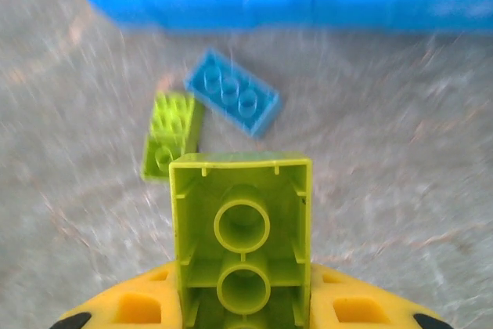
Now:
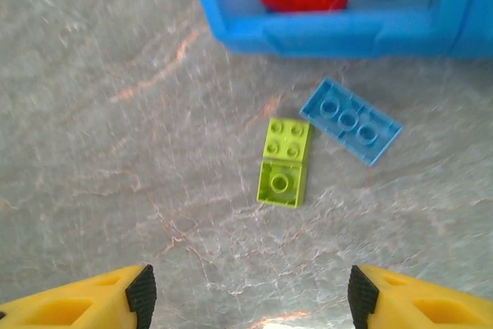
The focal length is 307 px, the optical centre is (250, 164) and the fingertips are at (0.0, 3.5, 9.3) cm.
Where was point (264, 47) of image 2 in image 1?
[146, 18]
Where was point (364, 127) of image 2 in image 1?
[245, 97]
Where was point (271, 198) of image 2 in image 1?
[157, 177]
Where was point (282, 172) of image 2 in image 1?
[168, 150]
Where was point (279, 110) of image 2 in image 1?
[172, 89]
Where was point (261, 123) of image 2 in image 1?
[152, 101]
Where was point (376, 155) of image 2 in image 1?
[256, 125]
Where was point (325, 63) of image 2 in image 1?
[216, 39]
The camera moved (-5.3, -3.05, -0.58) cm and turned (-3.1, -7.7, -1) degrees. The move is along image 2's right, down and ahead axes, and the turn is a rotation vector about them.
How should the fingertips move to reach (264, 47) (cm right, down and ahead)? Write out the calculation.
In image 1: (146, 18)
Lens distortion: small
With the camera's turn undone = (146, 18) rotated by (3.1, 7.7, 1) degrees = (191, 1)
Shift in x = 191 - 264 = -73 px
Pixels from centre = 191 - 250 = -59 px
Depth = (focal length · move right - pixels from centre · move ahead) / shift = (307 · (-5.3) - (-59) · (-0.58)) / (-73) = (-1627.1 - 34.22) / (-73) = -1661.32 / (-73) = 22.8 cm
Right of the camera = (x - centre x) · depth / focal length = (264 - 250) · 22.8 / 307 = 1.0 cm
Down from the camera = (y - centre y) · depth / focal length = (47 - 164) · 22.8 / 307 = -8.7 cm
From the fingertips = (right, down, depth) - fingertips = (1.0, -8.7, 22.8) - (0.0, 3.5, 9.3) = (1.0, -12.2, 13.5) cm
Is that point where the fingertips would close? no
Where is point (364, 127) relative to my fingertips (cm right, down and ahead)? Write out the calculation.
In image 1: (245, 97)
Lens distortion: small
With the camera's turn undone = (245, 97) rotated by (3.1, 7.7, 1) degrees = (288, 79)
Shift in x = 288 - 364 = -76 px
Pixels from centre = 288 - 250 = 38 px
Depth = (focal length · move right - pixels from centre · move ahead) / shift = (307 · (-5.3) - 38 · (-0.58)) / (-76) = (-1627.1 - (-22.04)) / (-76) = -1605.06 / (-76) = 21.1 cm
Right of the camera = (x - centre x) · depth / focal length = (364 - 250) · 21.1 / 307 = 7.8 cm
Down from the camera = (y - centre y) · depth / focal length = (127 - 164) · 21.1 / 307 = -2.5 cm
From the fingertips = (right, down, depth) - fingertips = (7.8, -2.5, 21.1) - (0.0, 3.5, 9.3) = (7.8, -6.0, 11.8) cm
Is that point where the fingertips would close? no
